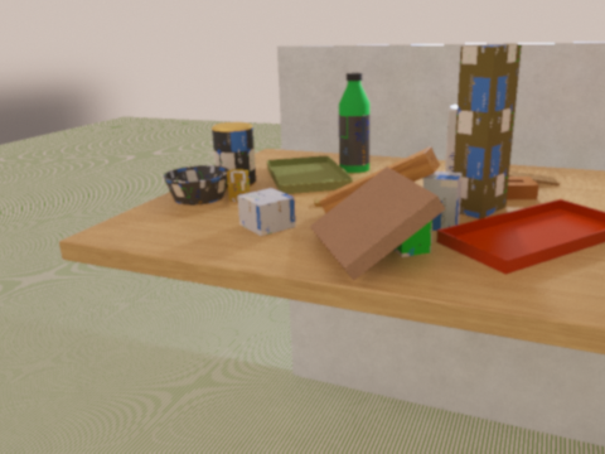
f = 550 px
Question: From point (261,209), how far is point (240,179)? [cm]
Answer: 16.6 centimetres

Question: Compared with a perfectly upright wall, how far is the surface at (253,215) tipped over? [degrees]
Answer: 0°

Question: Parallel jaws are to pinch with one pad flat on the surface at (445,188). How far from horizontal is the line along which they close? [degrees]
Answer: 0°

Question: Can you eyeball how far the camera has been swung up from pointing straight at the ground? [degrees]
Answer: 70°

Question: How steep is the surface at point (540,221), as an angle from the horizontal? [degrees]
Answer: 1°

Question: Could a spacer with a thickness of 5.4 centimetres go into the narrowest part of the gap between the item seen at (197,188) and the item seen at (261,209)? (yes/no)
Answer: yes

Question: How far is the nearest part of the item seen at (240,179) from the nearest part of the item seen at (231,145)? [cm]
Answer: 5.4 centimetres

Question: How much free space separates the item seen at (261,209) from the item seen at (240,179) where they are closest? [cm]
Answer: 9.0 centimetres

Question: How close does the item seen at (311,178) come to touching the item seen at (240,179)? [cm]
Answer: 5.9 centimetres

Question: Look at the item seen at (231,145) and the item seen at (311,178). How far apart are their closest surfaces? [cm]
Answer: 3.2 centimetres

